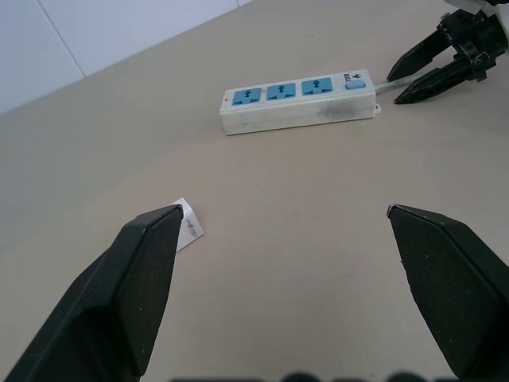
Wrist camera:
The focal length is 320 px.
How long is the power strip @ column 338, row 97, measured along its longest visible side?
16.7 centimetres
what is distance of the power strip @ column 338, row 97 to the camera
33.1 centimetres
